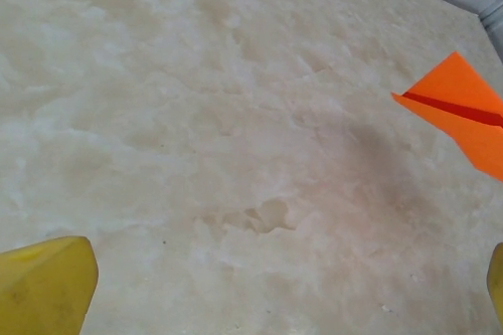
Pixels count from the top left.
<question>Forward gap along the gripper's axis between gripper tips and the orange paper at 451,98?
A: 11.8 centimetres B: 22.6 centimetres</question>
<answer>B</answer>
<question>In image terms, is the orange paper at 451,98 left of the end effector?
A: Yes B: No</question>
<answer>B</answer>
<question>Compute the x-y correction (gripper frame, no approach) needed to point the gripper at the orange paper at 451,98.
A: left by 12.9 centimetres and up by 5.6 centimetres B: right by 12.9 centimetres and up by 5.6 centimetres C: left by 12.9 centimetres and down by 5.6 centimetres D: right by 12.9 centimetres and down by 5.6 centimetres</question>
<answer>D</answer>
